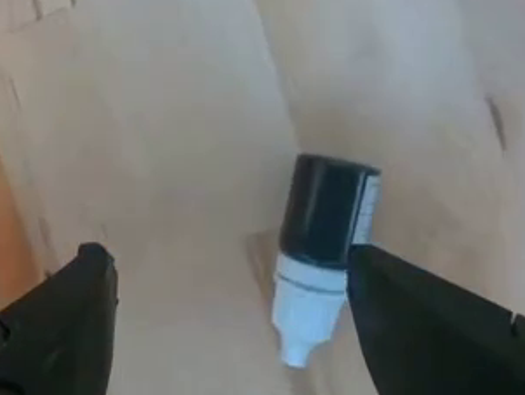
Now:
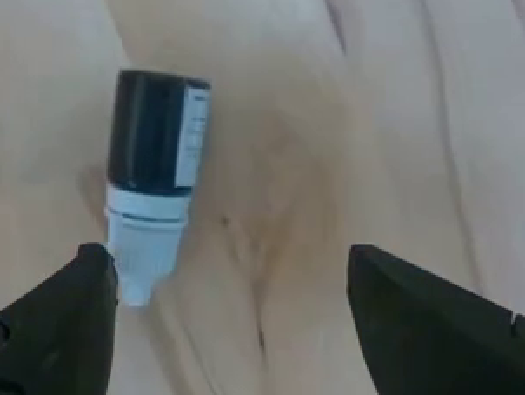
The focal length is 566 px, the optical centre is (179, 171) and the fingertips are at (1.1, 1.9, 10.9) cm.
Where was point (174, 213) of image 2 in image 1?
[341, 285]
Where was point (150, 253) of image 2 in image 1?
[312, 320]
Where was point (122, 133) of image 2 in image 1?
[299, 209]
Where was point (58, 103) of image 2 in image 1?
[230, 175]
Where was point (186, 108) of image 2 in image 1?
[364, 193]
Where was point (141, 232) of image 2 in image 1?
[309, 301]
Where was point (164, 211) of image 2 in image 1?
[332, 283]
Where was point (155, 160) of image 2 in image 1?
[331, 237]
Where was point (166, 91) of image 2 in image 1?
[346, 179]
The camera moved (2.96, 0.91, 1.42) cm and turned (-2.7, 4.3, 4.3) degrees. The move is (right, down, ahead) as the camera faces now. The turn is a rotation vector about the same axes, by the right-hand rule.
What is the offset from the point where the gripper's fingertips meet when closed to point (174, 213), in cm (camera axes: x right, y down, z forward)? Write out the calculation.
Match in image 1: (341, 285)
Lens distortion: small
With the camera's turn undone = (341, 285) rotated by (2.7, -4.3, -4.3) degrees = (302, 245)
Shift in x = 302 - 174 = 128 px
Pixels from centre = 302 - 179 = 123 px
Depth = (focal length * move right - pixels from centre * move ahead) / shift = (566 * 2.96 - 123 * 1.42) / 128 = (1675.36 - 174.66) / 128 = 1500.7 / 128 = 11.7 cm
Right of the camera = (x - centre x) * depth / focal length = (174 - 179) * 11.7 / 566 = -0.1 cm
Down from the camera = (y - centre y) * depth / focal length = (213 - 171) * 11.7 / 566 = 0.9 cm
Offset = (right, down, depth) - fingertips = (-0.1, 0.9, 11.7) - (1.1, 1.9, 10.9) = (-1.2, -1.0, 0.8) cm
Between the fingers? maybe
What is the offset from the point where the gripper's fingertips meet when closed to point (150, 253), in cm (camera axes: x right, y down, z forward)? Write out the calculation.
Match in image 1: (312, 320)
Lens distortion: small
With the camera's turn undone = (312, 320) rotated by (2.7, -4.3, -4.3) degrees = (276, 281)
Shift in x = 276 - 150 = 126 px
Pixels from centre = 276 - 179 = 97 px
Depth = (focal length * move right - pixels from centre * move ahead) / shift = (566 * 2.96 - 97 * 1.42) / 126 = (1675.36 - 137.74) / 126 = 1537.62 / 126 = 12.2 cm
Right of the camera = (x - centre x) * depth / focal length = (150 - 179) * 12.2 / 566 = -0.6 cm
Down from the camera = (y - centre y) * depth / focal length = (253 - 171) * 12.2 / 566 = 1.8 cm
Offset = (right, down, depth) - fingertips = (-0.6, 1.8, 12.2) - (1.1, 1.9, 10.9) = (-1.7, -0.1, 1.3) cm
Between the fingers? maybe
